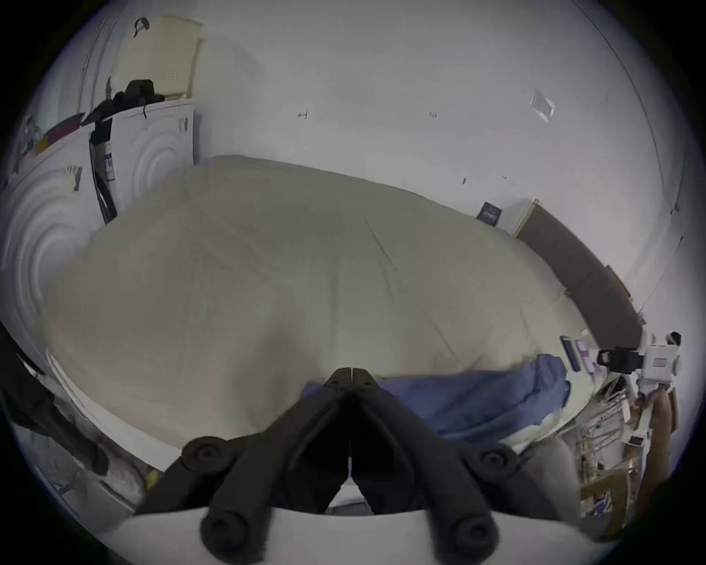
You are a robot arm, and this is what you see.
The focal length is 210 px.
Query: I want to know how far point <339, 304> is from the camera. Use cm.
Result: 36.1cm
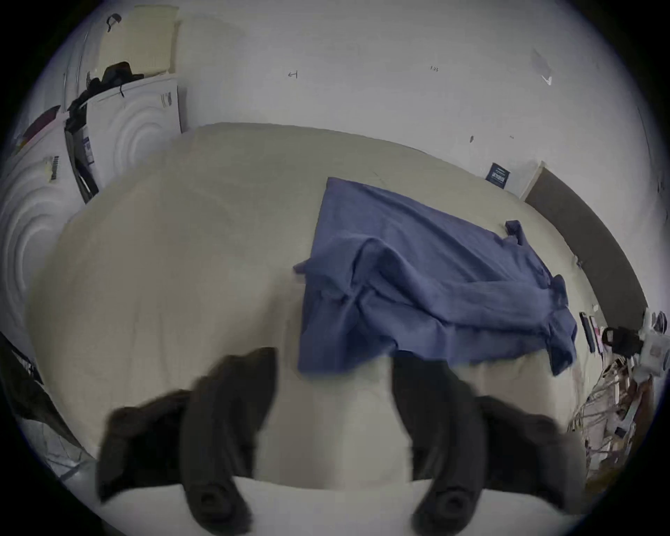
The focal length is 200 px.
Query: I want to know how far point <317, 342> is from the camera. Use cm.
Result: 15.7cm
